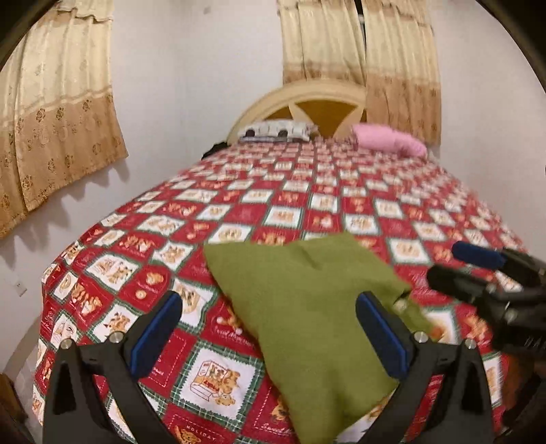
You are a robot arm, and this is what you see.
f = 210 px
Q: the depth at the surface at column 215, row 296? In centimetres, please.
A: The depth is 24.8 cm.
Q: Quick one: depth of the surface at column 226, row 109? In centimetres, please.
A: I'd estimate 152.8 cm.
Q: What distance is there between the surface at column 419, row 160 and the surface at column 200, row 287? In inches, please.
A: It comes to 52.7 in.
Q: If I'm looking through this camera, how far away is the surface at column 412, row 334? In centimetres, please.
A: I'd estimate 6.5 cm.
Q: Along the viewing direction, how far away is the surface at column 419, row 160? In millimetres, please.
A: 969 mm.
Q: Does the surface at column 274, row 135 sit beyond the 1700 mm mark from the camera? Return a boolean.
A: false
